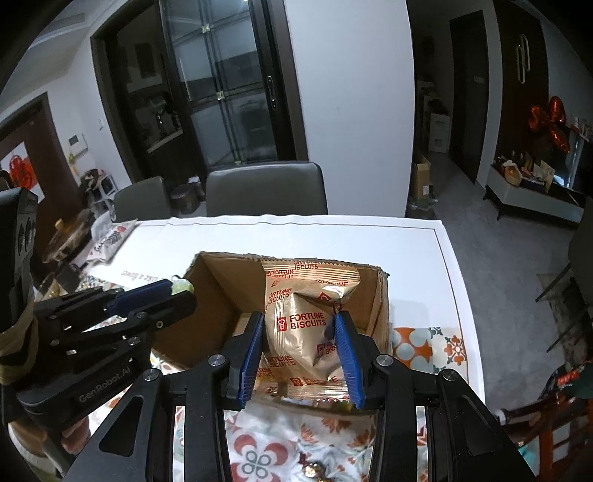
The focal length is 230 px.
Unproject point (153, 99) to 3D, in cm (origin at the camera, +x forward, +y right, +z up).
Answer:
(189.8, -181.0, 192.9)

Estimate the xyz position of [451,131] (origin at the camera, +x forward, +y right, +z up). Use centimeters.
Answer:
(231.0, 210.1, 172.5)

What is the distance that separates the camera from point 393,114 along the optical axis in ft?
3.053

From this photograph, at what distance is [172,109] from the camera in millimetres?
2296

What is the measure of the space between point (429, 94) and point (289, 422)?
3805 mm

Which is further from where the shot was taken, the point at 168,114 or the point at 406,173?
the point at 168,114

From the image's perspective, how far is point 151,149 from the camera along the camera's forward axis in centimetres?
165.3

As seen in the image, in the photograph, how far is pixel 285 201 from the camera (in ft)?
1.976

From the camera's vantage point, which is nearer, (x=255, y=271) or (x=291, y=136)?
(x=255, y=271)

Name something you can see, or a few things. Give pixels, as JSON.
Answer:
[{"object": "wrapped candy", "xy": [315, 471]}]

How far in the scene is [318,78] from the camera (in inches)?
34.31

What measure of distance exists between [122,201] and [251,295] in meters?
0.892

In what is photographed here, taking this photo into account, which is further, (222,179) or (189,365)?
(222,179)

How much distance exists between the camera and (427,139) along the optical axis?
263.3 cm

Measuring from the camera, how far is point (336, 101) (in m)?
0.949

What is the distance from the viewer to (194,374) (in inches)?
2.64

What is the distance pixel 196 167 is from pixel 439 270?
1.648 metres

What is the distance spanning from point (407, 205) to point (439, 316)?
121.2cm
